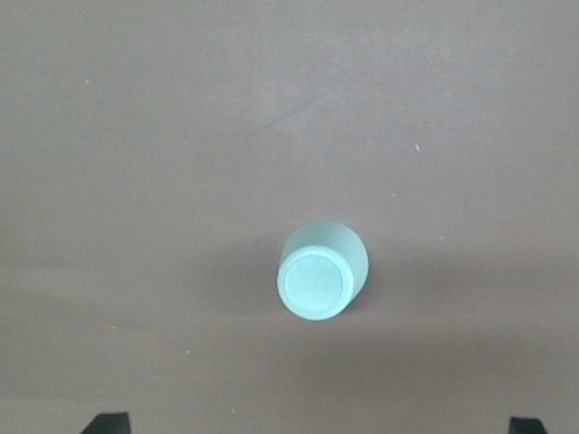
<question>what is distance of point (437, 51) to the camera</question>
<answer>523 millimeters</answer>
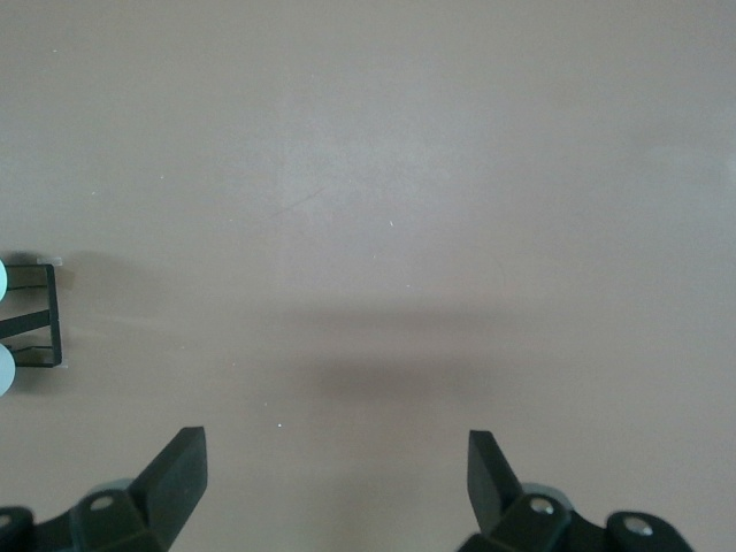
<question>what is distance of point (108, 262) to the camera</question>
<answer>558 millimeters</answer>
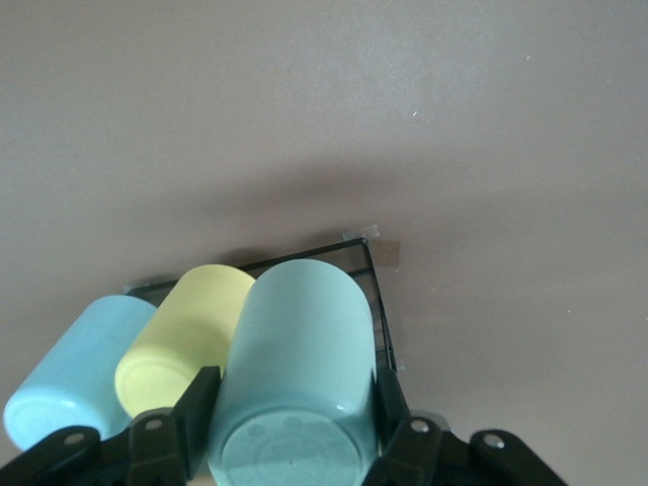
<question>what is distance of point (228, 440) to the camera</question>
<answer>126 millimeters</answer>
